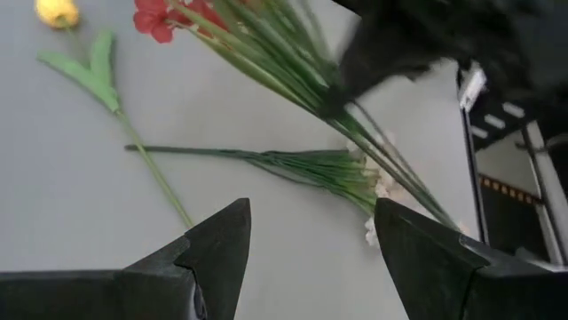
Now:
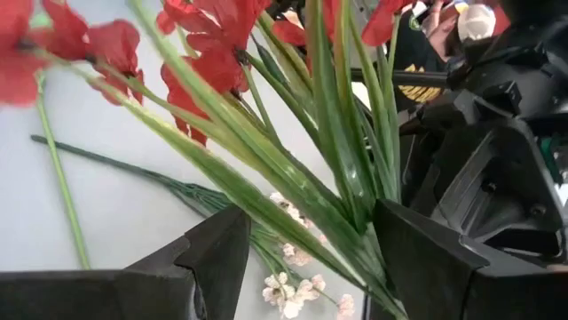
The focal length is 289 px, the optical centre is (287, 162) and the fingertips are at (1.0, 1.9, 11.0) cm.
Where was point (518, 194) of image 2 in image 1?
out of view
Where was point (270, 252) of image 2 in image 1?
[363, 197]
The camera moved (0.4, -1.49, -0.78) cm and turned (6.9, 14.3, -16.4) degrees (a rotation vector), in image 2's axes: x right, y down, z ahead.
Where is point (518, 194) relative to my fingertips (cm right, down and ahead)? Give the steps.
In image 1: out of view, so can't triangulate
Depth ~ 12.2 cm
Right of the camera ~ 9.9 cm
Down from the camera ~ 1.3 cm
From the fingertips = (right, down, depth) - fingertips = (9.9, 1.3, 12.2) - (1.0, 1.9, 11.0) = (8.9, -0.6, 1.2) cm
Is that point where the fingertips would close? no
